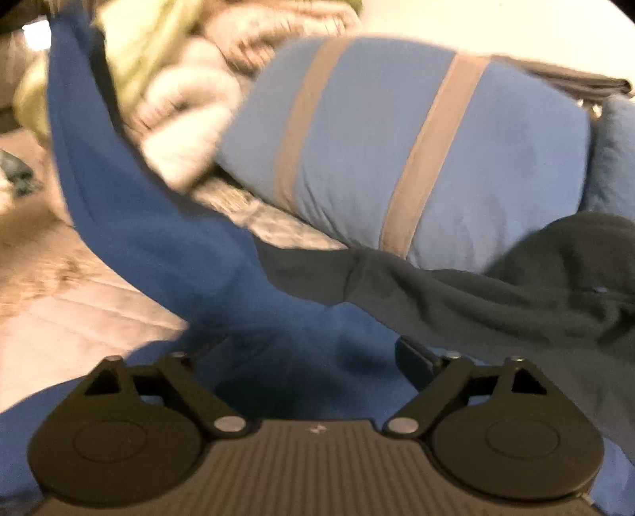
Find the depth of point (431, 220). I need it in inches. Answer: 12.6in
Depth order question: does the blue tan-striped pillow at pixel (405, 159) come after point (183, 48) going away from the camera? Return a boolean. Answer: False
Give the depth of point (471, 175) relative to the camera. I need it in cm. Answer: 28.1cm
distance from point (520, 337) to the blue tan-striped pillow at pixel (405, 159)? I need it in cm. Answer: 23.9cm
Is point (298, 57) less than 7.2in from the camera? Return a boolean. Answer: False
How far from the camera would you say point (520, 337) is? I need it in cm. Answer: 19.4cm
